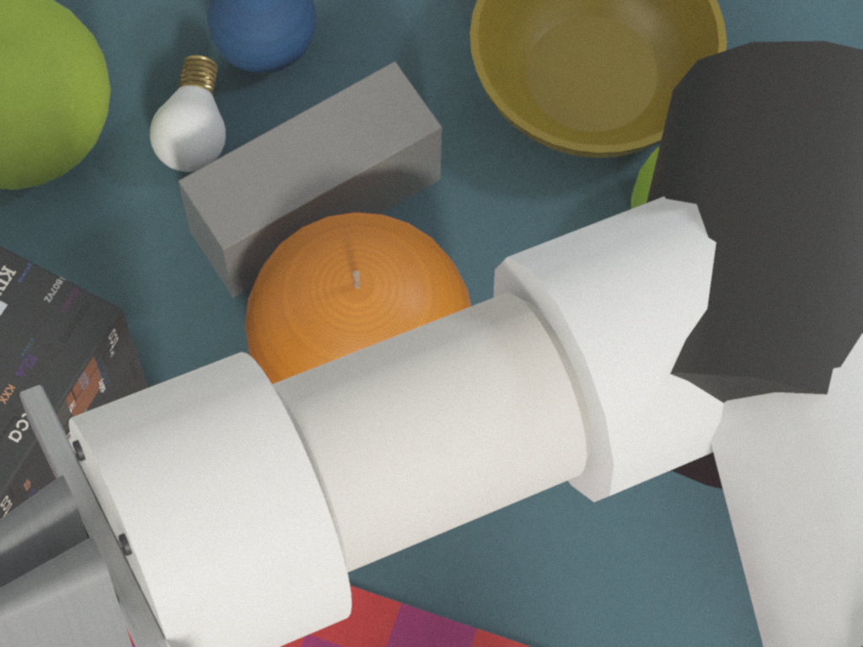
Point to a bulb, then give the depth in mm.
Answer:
[190,120], 817 mm

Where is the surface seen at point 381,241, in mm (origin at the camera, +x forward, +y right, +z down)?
(752, -18, -29)

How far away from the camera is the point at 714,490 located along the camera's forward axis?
794 mm

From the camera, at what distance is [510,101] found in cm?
83.9

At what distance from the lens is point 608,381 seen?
0.493 m

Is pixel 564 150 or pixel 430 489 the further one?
pixel 564 150

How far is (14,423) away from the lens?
1.972 feet

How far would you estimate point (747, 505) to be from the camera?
1.612 ft

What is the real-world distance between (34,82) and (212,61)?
83 mm

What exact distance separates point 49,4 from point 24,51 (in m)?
0.028

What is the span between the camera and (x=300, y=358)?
74.3 centimetres

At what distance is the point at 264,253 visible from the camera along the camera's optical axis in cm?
80.3

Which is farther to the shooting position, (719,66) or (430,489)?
(719,66)

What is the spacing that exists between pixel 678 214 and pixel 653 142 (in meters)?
0.301

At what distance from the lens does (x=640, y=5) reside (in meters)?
0.860

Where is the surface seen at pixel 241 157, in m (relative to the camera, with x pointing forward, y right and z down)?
(0.793, -0.070, -0.061)

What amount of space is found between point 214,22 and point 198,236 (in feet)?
0.278

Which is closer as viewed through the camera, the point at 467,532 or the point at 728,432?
the point at 728,432
